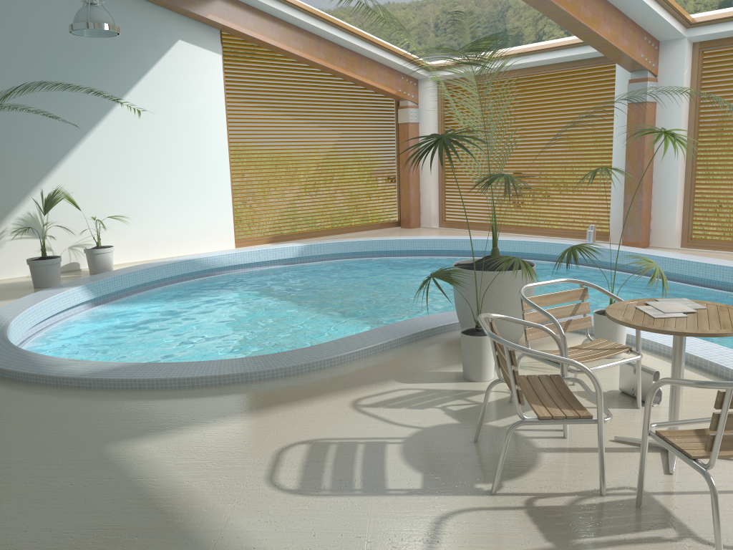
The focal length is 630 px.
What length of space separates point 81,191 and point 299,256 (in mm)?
3547

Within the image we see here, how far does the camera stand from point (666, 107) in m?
9.41

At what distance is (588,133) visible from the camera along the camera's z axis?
10.9m

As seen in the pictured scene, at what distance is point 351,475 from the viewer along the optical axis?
10.2 feet

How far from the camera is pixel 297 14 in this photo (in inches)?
419

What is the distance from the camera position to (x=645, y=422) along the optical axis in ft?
8.71

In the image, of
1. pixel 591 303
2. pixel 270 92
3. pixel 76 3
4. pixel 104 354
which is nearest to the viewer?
pixel 104 354

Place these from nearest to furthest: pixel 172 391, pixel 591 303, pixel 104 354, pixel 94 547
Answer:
pixel 94 547 → pixel 172 391 → pixel 104 354 → pixel 591 303

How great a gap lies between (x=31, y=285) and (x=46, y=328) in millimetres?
1584

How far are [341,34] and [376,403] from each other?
350 inches

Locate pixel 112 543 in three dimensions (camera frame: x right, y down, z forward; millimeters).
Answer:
(-1046, 1105, 2610)

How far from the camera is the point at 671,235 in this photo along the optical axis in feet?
31.6

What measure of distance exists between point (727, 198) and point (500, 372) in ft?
25.6

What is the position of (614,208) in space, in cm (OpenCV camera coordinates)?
(401, -107, 1026)

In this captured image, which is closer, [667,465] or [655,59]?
[667,465]

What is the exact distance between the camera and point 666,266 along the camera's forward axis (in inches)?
337

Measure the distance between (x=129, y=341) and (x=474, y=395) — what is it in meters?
3.99

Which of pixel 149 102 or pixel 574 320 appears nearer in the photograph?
pixel 574 320

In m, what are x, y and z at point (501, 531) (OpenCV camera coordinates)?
(0.55, 1.05, 2.61)

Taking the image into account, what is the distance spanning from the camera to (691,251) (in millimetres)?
9423

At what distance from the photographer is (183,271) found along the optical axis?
9.62 meters

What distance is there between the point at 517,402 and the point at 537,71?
31.6ft

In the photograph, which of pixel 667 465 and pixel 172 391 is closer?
pixel 667 465
